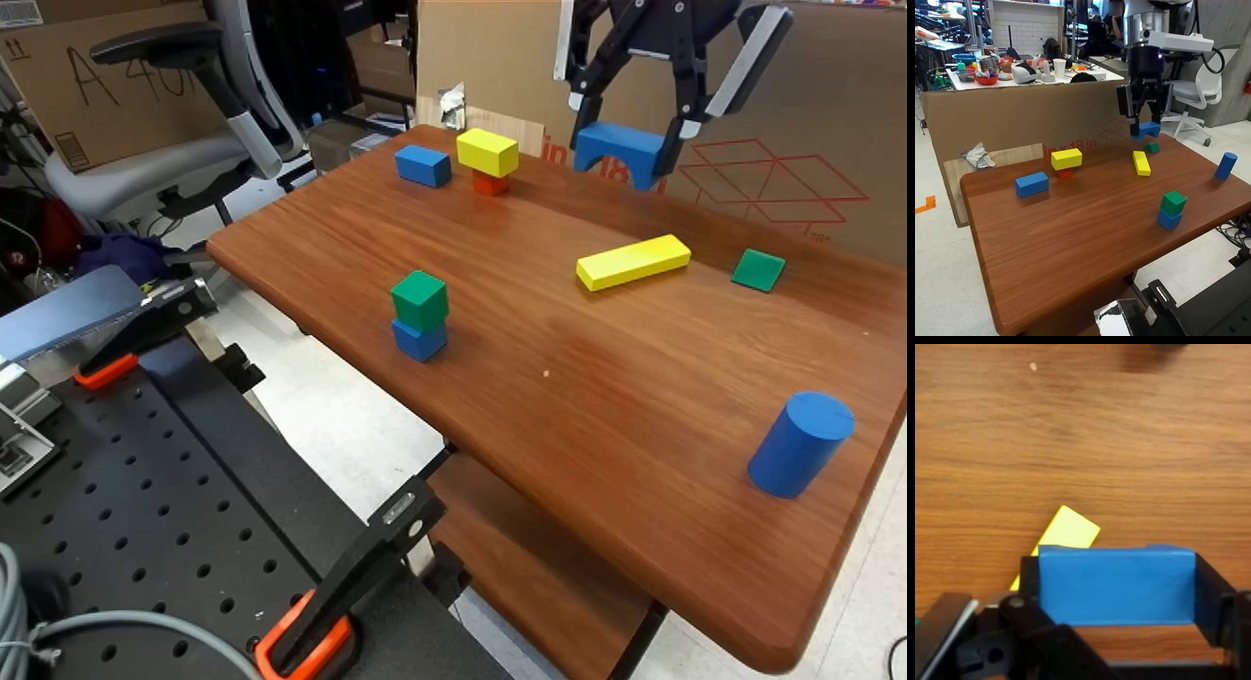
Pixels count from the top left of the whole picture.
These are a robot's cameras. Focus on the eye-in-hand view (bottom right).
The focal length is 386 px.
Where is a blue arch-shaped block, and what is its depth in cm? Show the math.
Position in the image: (1116, 586)
Opposite edges: (1117, 549), (1118, 626)
Size in the image = √((1118 - 1117)² + (626 - 549)²) = 77 px
Actual size ≈ 3.1 cm
Depth = focal length · actual size / size in the image = 386 · 3.1 / 77 = 15.5 cm
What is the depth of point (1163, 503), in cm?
27.1
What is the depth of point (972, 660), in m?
0.114
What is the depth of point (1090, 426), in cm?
26.8
